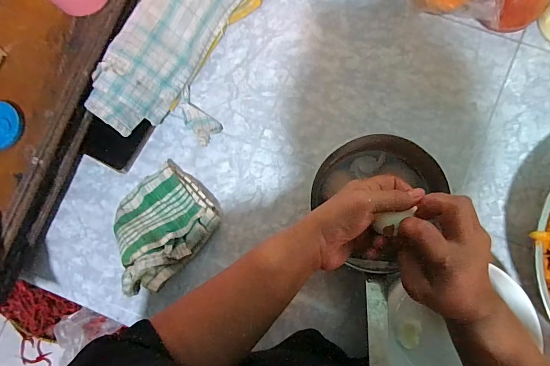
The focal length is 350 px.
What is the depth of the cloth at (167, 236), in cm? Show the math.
Endpoints: (122, 292), (215, 198)
Physical size ≈ 16.6 cm
Size in the image = sqrt((215 - 122)^2 + (292 - 198)^2) = 132 px
Depth = focal length * physical size / size in the image = 350 * 16.6 / 132 = 44.0 cm
